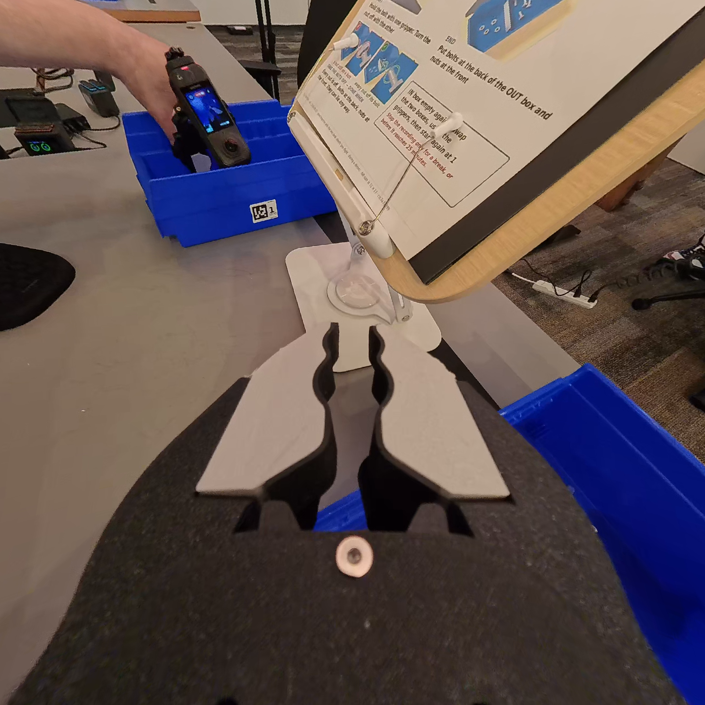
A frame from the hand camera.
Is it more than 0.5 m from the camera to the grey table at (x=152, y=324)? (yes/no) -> No
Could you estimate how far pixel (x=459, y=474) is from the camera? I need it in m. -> About 0.066 m.
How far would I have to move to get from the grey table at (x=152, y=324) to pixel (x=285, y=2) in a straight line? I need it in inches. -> Approximately 217.5 in.
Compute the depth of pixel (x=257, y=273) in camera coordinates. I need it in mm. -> That's 425 mm.
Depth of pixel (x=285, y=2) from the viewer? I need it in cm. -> 370.4 cm or so.
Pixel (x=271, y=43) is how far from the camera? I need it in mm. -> 1618 mm from the camera.
